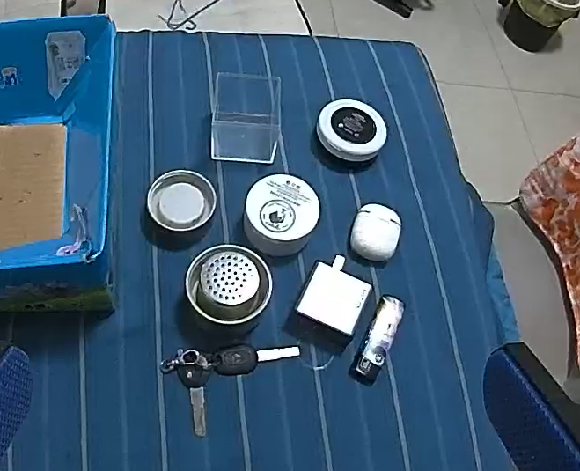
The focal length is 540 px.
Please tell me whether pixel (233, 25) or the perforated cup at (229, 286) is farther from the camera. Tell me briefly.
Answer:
Pixel (233, 25) is further away.
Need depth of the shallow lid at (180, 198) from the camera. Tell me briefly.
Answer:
Somewhere near 0.487 m.
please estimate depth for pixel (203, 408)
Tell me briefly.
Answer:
About 0.428 m.
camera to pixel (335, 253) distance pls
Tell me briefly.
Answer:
It's about 0.507 m away.
